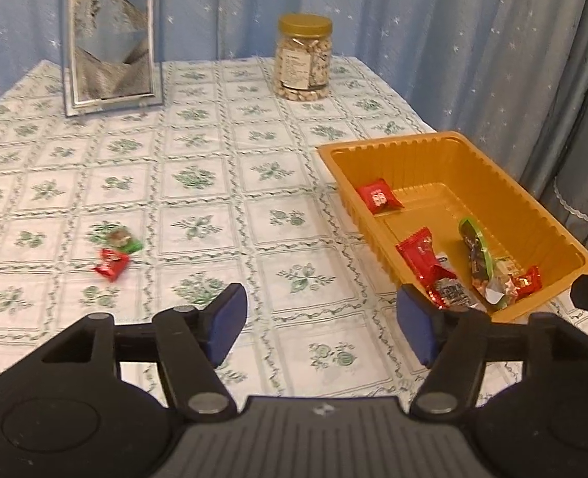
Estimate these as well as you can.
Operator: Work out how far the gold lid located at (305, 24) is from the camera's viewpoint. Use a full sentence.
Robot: The gold lid located at (305, 24) is at a depth of 57.9 centimeters.
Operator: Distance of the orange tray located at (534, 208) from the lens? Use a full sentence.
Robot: The orange tray located at (534, 208) has a depth from the camera of 37.9 centimeters.
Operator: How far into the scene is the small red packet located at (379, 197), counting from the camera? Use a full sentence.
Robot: The distance from the camera to the small red packet located at (379, 197) is 44.0 centimeters.
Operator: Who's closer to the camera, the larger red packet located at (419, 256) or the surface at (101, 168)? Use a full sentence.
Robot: The nearer to the camera, of the larger red packet located at (419, 256) and the surface at (101, 168), is the larger red packet located at (419, 256).
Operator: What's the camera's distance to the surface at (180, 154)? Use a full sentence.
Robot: The surface at (180, 154) has a depth from the camera of 51.0 centimeters.
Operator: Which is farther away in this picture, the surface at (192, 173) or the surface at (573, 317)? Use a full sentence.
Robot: In this photo, of the surface at (192, 173) and the surface at (573, 317), the more distant one is the surface at (192, 173).
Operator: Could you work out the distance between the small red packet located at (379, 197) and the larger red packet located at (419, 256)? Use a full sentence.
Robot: The 3D distance between the small red packet located at (379, 197) and the larger red packet located at (419, 256) comes to 11.6 centimeters.
